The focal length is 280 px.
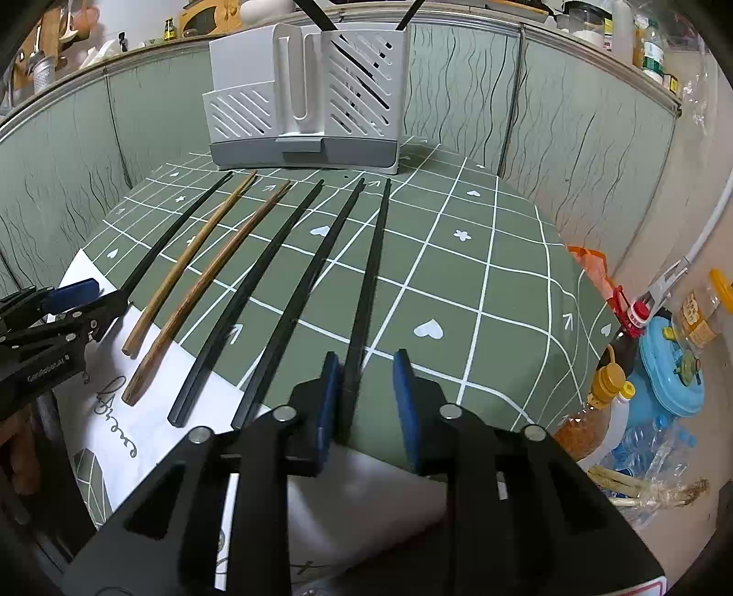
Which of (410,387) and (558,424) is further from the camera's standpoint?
(558,424)

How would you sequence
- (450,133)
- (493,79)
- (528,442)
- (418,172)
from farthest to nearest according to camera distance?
(450,133)
(493,79)
(418,172)
(528,442)

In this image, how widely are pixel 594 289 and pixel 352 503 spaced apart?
0.854 feet

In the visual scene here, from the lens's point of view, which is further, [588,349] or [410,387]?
[588,349]

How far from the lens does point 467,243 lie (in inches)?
8.07

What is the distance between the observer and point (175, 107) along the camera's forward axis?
1.890 ft

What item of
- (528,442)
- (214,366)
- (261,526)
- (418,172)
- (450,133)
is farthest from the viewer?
(450,133)

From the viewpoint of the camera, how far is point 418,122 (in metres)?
0.607

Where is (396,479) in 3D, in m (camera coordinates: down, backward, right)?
(0.075, -0.095, 0.013)

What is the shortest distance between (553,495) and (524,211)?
0.904ft

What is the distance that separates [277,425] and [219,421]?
0.057 metres

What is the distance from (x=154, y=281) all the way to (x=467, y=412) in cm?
21.3

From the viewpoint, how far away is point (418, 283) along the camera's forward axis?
0.565 feet

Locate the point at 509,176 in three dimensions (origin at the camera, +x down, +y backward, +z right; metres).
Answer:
(-0.286, -0.583, 0.357)

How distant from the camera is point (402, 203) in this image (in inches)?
9.54

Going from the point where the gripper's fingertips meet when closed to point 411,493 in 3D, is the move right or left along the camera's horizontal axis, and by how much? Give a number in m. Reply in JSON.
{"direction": "right", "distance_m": 0.018}

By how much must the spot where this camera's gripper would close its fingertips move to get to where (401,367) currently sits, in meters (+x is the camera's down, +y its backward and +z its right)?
(-0.007, 0.020, 0.014)

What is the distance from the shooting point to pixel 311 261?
183 millimetres

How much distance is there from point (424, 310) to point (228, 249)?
14.1 centimetres

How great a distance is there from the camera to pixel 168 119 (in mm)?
577

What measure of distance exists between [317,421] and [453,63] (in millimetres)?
718

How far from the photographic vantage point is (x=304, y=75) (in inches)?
8.65

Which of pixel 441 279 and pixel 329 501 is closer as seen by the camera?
pixel 329 501

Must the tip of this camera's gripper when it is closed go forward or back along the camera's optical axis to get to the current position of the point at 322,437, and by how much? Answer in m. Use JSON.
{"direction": "back", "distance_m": 0.056}

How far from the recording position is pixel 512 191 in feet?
0.953

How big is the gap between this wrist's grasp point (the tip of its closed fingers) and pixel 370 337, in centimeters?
2.0

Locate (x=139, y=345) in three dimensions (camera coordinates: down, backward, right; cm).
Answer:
(3.2, -12.9, -13.7)
